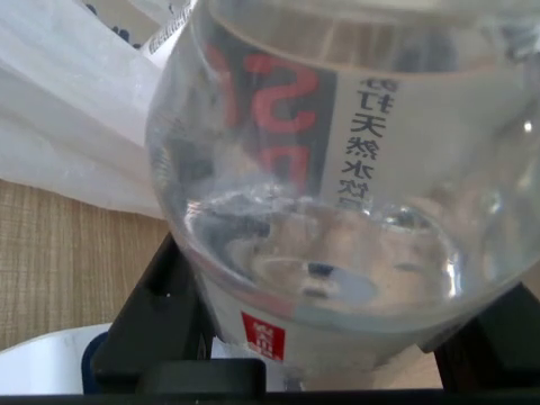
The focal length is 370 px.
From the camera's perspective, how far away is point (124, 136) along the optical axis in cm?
19.4

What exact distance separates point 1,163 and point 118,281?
87mm

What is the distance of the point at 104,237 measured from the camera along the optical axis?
8.71 inches

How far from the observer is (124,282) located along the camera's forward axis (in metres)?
0.22

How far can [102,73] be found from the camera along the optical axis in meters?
0.17

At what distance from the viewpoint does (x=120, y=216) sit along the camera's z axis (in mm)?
238

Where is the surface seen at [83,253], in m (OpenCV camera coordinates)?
(-0.104, 0.029, 0.207)

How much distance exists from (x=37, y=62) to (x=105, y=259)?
0.11 metres

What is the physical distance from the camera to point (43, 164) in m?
0.20

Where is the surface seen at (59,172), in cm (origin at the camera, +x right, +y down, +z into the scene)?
(-11.5, -1.6, 20.1)

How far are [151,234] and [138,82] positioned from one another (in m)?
0.11

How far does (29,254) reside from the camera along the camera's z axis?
0.18 m

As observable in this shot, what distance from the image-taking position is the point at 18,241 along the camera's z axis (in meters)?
0.18

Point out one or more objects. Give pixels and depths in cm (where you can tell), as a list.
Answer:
- scanner [32,366]: 12.8 cm
- clear bottle [370,169]

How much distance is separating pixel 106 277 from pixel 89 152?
0.235 ft
